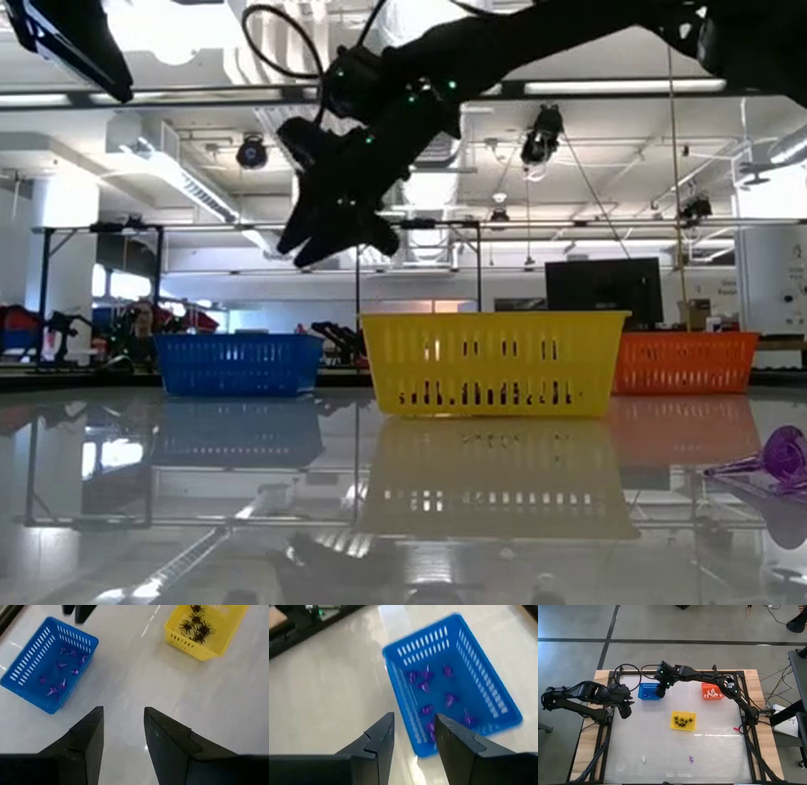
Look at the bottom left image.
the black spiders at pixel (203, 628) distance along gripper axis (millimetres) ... 314
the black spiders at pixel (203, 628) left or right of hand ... right
